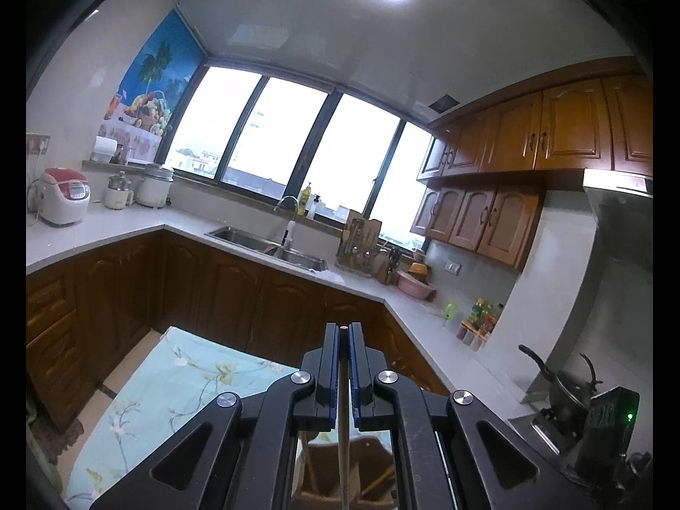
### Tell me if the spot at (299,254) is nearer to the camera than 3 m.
yep

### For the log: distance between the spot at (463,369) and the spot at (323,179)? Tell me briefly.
roughly 1.74 m

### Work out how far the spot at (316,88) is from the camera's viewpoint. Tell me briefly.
1.69 m, roughly.

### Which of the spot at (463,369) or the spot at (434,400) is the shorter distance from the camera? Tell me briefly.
Should be the spot at (434,400).

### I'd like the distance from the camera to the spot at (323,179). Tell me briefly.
It's roughly 1.95 m from the lens.

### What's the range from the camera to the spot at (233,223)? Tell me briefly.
1.74 m from the camera.

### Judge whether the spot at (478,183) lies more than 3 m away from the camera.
nope

